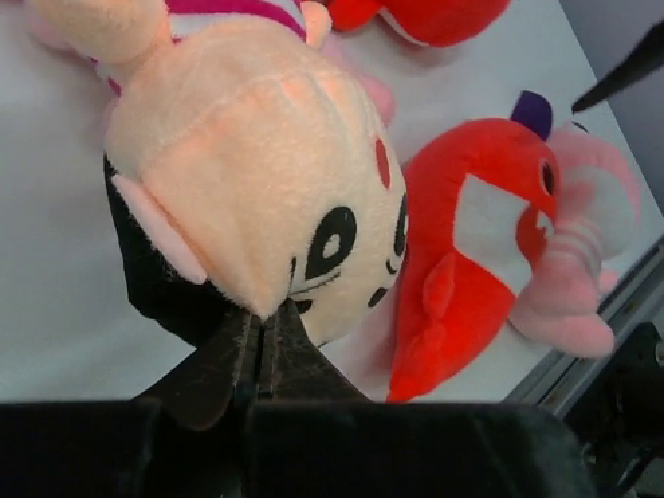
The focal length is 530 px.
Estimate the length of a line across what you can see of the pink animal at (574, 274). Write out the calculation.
Actual size ≈ 16.5 cm
Edges: (558, 348), (603, 142)
Size in the image = √((603 - 558)² + (348 - 142)²) = 211 px
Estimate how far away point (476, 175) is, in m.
0.32
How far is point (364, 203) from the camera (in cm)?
14.3
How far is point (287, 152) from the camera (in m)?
0.12
